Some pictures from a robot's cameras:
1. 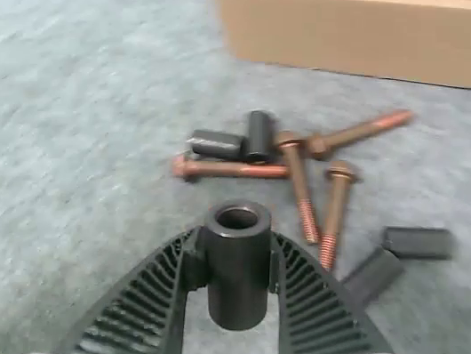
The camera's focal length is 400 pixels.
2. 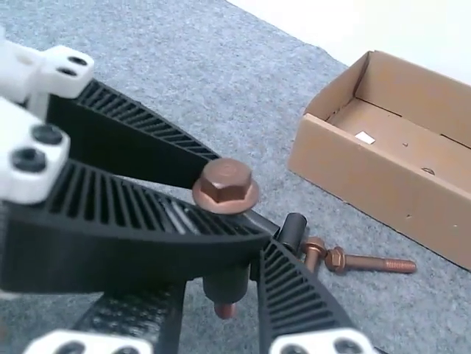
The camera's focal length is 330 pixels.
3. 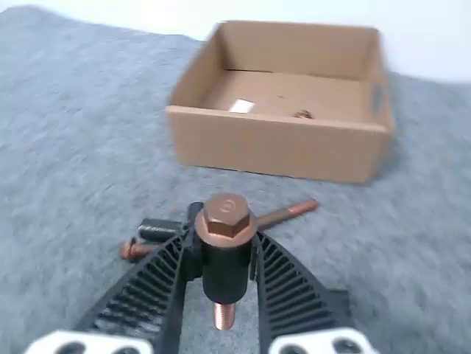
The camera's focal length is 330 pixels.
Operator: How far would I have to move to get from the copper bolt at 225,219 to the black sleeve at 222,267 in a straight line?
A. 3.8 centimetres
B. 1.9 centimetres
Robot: B
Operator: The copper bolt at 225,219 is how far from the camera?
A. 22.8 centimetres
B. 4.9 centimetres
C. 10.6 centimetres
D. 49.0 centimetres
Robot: C
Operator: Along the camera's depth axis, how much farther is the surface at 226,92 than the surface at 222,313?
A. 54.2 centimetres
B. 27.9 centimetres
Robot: B
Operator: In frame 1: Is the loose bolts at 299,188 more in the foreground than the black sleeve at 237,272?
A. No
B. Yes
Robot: A
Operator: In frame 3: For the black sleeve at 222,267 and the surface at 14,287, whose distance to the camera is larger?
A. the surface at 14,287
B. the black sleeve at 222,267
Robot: A
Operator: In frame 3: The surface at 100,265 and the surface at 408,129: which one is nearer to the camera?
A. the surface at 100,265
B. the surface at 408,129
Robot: A
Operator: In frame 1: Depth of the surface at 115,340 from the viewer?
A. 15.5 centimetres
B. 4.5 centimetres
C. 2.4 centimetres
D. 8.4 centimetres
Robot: D
